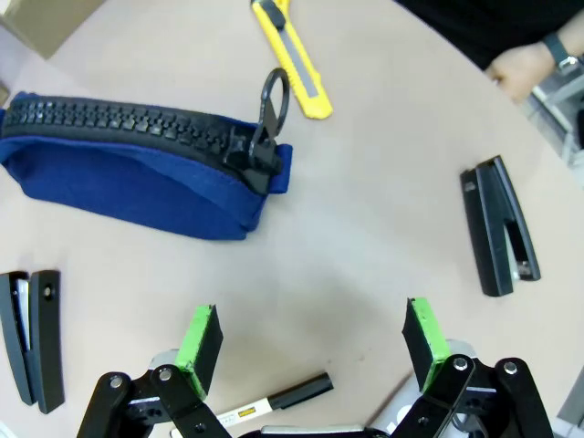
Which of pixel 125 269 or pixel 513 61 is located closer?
pixel 125 269

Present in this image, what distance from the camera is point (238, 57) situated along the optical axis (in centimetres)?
25.9

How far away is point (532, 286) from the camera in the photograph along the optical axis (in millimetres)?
271

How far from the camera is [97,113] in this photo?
0.152 m

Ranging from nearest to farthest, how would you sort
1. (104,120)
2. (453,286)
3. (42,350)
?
(104,120) < (42,350) < (453,286)

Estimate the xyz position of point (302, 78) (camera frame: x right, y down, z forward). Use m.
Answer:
(0.009, -0.124, 0.261)

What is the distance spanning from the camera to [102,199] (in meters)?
0.212

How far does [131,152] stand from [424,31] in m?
0.304

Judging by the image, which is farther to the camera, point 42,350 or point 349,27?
point 349,27

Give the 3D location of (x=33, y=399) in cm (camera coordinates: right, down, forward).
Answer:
(-21.3, 14.3, 18.6)

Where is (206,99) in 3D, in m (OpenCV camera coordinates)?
(-0.070, -0.103, 0.252)

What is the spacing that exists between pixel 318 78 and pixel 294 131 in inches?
2.13

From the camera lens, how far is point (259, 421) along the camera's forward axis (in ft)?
0.762

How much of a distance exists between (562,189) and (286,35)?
1.113ft

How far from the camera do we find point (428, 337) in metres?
0.105

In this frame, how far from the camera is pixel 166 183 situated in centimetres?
19.5

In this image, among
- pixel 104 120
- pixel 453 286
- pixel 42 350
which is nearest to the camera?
pixel 104 120

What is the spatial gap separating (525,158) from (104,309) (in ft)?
1.371

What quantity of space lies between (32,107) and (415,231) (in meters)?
0.291

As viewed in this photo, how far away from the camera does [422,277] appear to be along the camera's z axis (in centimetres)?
25.8

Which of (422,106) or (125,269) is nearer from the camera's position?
(125,269)

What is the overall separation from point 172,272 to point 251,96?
0.500ft

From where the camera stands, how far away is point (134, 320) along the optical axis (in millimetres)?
229
